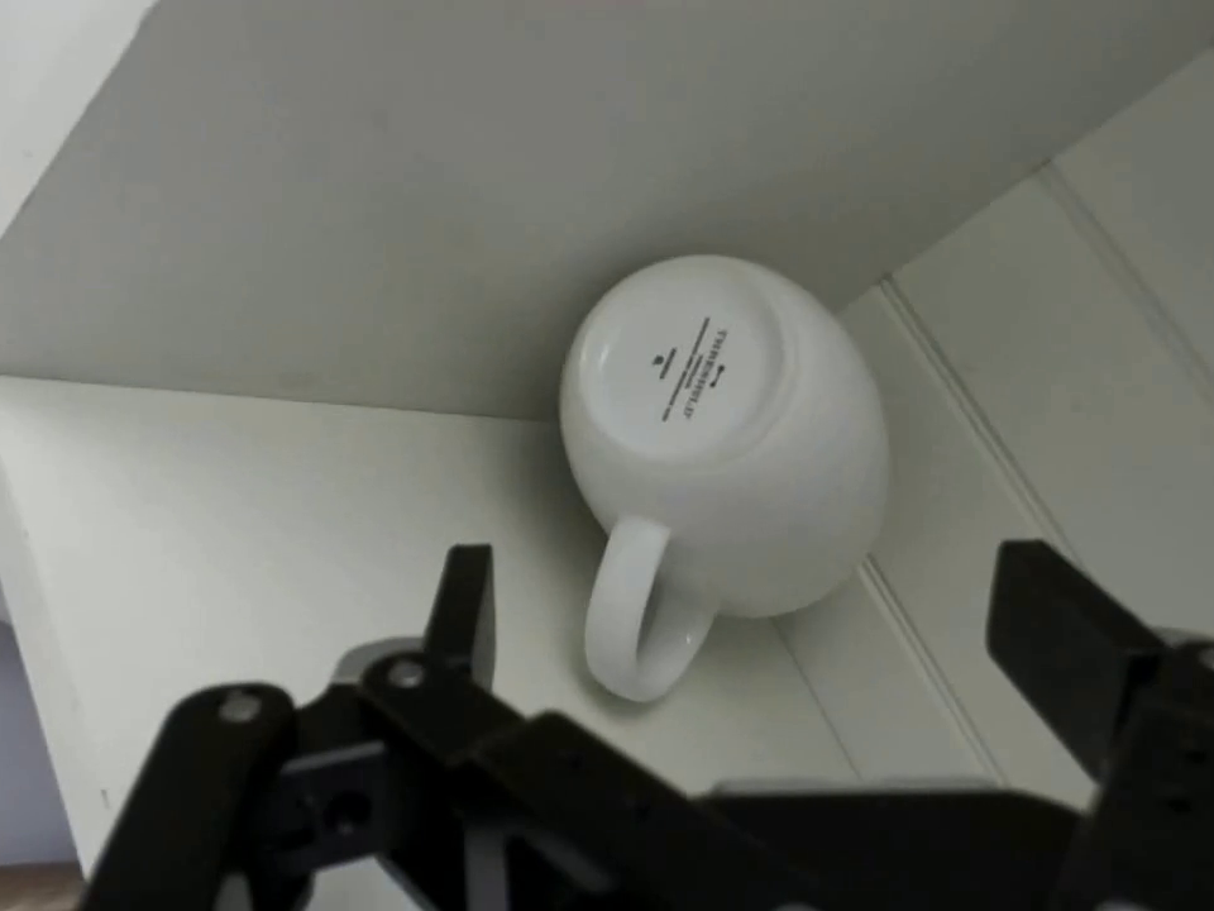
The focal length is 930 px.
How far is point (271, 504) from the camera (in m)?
0.214
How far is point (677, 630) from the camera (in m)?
0.290
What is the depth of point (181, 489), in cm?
19.8
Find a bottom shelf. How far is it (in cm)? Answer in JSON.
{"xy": [263, 532], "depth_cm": 20.9}
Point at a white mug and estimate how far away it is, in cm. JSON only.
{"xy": [755, 480], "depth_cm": 25.6}
